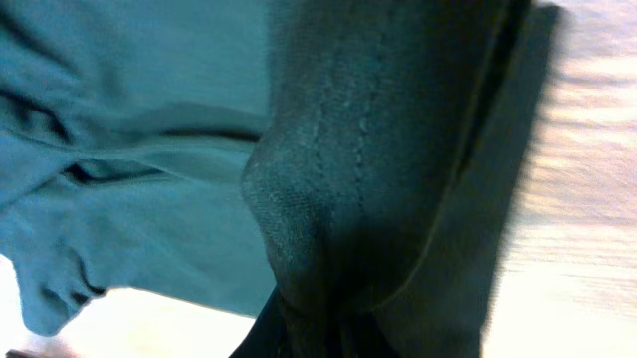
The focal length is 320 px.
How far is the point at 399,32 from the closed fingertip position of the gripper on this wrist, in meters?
0.101

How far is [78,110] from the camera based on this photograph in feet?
0.636

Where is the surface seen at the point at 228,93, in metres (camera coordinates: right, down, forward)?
(-0.047, -0.045, 0.173)

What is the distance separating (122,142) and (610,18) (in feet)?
0.790

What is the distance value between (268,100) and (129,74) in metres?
0.084

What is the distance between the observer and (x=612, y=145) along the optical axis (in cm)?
13.4

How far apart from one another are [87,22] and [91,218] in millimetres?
134

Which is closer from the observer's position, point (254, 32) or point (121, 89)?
point (254, 32)

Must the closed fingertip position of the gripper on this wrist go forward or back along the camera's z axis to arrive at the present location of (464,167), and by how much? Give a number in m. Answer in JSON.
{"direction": "forward", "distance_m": 0.057}

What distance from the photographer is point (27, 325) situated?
0.986 ft

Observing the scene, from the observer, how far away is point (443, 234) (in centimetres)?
16.5

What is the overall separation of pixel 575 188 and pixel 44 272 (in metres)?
0.370

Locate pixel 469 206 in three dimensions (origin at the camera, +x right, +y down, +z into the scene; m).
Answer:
(0.076, 0.014, 0.160)

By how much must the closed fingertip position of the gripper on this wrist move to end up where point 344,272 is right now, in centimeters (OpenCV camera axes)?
(0.9, -0.6, 0.3)

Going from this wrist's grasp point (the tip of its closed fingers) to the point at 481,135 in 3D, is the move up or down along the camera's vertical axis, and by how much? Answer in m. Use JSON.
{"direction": "up", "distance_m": 0.054}

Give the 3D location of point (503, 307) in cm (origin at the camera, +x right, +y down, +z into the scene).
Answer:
(10.8, 7.5, 18.5)

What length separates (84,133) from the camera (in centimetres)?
19.5

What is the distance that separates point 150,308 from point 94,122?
0.625 feet

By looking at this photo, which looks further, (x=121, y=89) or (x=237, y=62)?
(x=121, y=89)

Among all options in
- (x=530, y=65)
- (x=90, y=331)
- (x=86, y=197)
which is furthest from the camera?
(x=90, y=331)

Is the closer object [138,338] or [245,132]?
[245,132]

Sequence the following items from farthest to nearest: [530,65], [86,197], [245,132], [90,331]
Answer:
[90,331], [86,197], [245,132], [530,65]

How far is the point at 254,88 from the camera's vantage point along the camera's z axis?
166 mm

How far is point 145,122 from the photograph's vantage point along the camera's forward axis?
0.626 feet

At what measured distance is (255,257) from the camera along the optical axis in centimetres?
21.7

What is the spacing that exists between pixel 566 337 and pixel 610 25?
0.535 ft

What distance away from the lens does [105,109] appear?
7.53 inches
